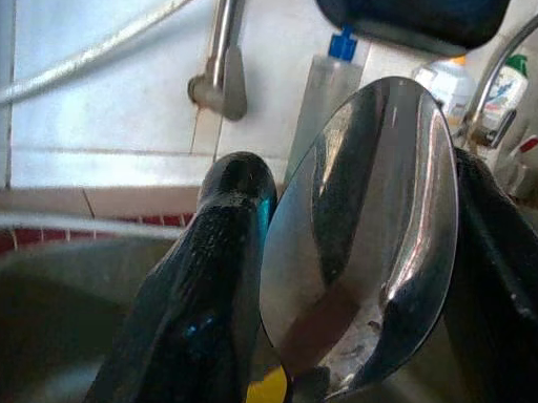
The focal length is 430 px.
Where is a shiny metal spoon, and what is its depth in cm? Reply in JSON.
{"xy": [359, 254], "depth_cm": 7.8}
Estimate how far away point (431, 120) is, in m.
0.09
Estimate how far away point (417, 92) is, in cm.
9.5
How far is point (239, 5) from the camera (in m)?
0.44
